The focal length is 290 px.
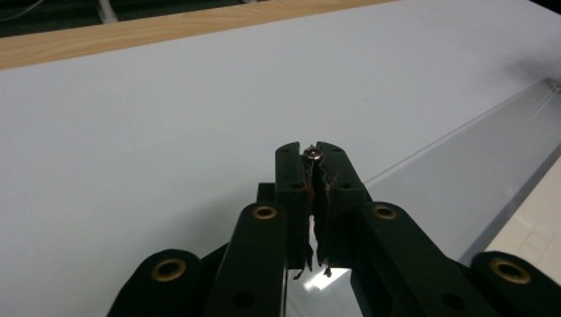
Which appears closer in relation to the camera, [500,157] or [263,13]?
[500,157]

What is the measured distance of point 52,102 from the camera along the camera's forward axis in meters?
0.18

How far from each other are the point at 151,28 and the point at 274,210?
0.28m

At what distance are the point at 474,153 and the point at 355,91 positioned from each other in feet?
0.32

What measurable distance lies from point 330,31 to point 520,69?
7.96 inches

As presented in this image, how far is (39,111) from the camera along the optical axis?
173 millimetres

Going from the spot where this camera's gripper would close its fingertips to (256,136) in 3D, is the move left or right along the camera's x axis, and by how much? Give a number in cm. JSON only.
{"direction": "left", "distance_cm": 2.5}

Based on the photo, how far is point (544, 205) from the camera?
18.1 centimetres

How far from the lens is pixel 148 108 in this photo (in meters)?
0.19

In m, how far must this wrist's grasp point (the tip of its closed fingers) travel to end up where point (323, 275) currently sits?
0.05

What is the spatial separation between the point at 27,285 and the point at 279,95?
172mm

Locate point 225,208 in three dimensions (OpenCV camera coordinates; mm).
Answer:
(-29, 26, 149)

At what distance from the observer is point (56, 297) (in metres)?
0.11

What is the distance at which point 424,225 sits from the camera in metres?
0.16

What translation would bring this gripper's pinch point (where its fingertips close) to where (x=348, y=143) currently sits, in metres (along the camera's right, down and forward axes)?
(0.036, -0.018, 0.078)

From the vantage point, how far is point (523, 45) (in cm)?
33.5

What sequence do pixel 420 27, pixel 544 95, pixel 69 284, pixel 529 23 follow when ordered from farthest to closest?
pixel 529 23, pixel 420 27, pixel 544 95, pixel 69 284

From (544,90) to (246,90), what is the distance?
0.938 feet

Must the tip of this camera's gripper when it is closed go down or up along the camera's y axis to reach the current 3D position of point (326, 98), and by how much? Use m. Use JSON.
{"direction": "up", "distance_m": 0.054}

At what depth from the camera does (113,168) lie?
0.15 metres

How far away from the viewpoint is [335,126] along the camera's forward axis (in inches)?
7.89

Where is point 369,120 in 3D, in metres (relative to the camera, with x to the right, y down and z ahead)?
(0.065, -0.028, 0.209)

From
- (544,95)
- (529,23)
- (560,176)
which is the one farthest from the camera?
(529,23)

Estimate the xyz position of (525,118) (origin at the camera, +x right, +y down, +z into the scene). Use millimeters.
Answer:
(207, -34, 240)

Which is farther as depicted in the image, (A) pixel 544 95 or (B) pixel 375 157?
(A) pixel 544 95

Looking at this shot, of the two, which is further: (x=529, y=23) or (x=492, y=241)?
(x=529, y=23)

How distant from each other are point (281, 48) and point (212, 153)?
0.14m
